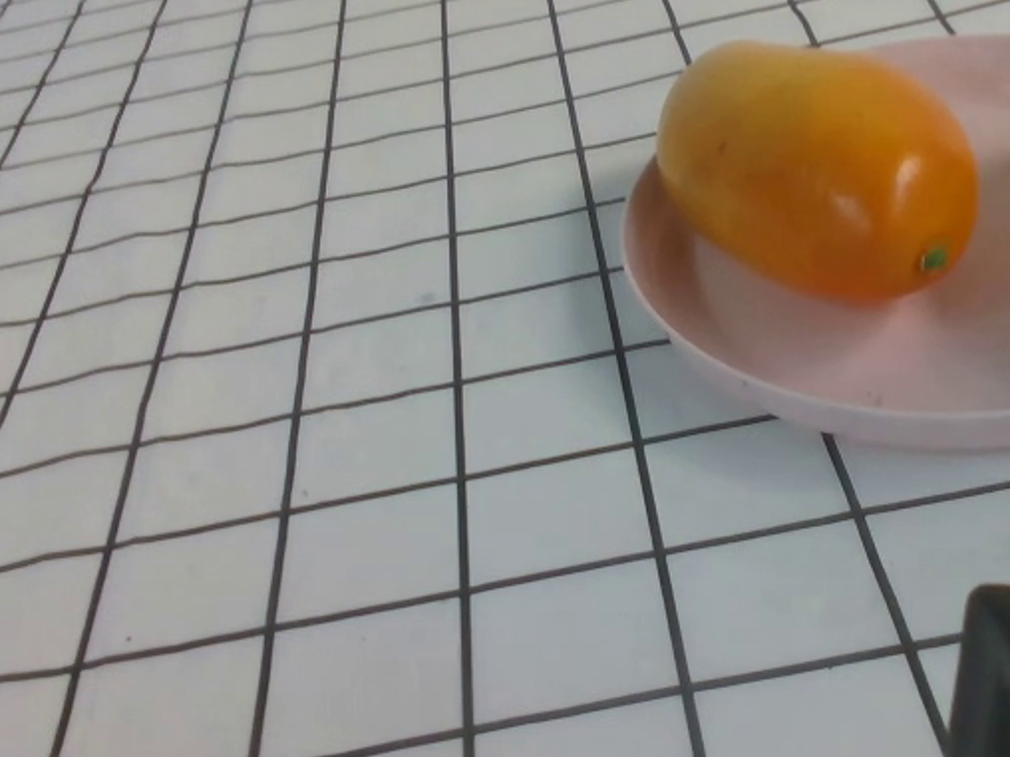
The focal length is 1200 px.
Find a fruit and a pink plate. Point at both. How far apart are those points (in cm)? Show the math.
Fruit: at (814, 161), depth ≈ 29.8 cm
Pink plate: at (987, 360), depth ≈ 30.5 cm
Difference in the image plane ≈ 6.7 cm
Depth difference = 30.5 − 29.8 = 0.7 cm
Straight-line distance = √(difference in the image plane² + depth difference²) = √(6.7² + 0.7²) = 6.7 cm
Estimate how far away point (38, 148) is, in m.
0.50
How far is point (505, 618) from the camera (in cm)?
27.5
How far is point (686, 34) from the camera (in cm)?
47.3
